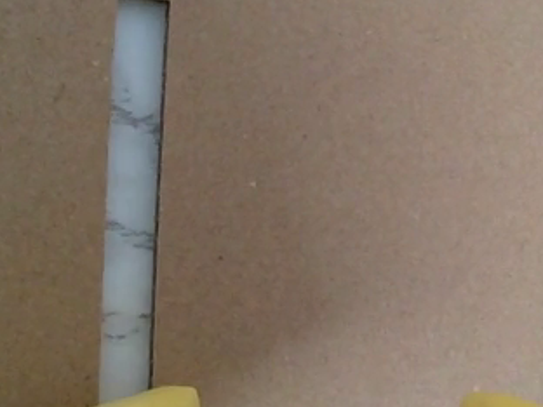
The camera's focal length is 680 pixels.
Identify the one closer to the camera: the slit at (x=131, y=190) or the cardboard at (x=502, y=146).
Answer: The slit is in front.
